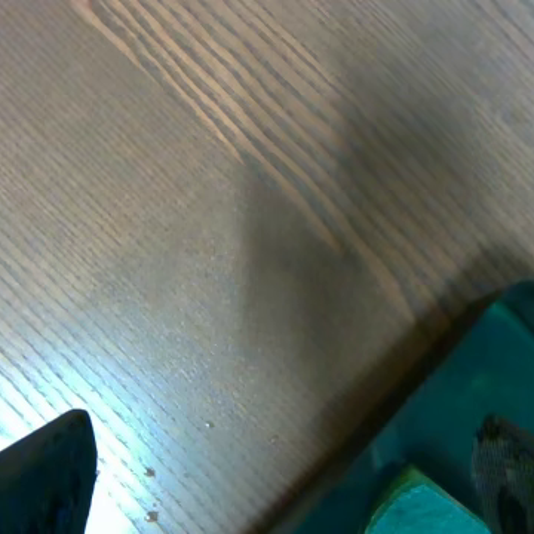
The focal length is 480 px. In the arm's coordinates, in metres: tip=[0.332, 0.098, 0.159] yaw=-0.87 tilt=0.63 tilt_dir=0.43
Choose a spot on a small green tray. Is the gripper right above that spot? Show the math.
Small green tray: pixel (530, 370)
Going straight down, the gripper lands at: (221, 376)
Error right in the picture ≈ 0.181 m
Error up in the picture ≈ 0.003 m
Picture right, in the arm's axes = (cos(yaw), sin(yaw)) = (cos(-0.87), sin(-0.87)) = (0.645, -0.764)
Picture up, in the arm's axes = (-sin(yaw), cos(yaw)) = (0.764, 0.645)
Move = error right × picture right + error up × picture up = 0.181 × (0.645, -0.764) + 0.003 × (0.764, 0.645) = (0.119, -0.136) m
Target = tip + move = (0.332, 0.098) + (0.119, -0.136) = (0.451, -0.038) m
Length of the move = √(0.119² + (-0.136)²) = 0.181 m
Lined up (within 0.02 m)? 0.181 ≥ 0.02, so no
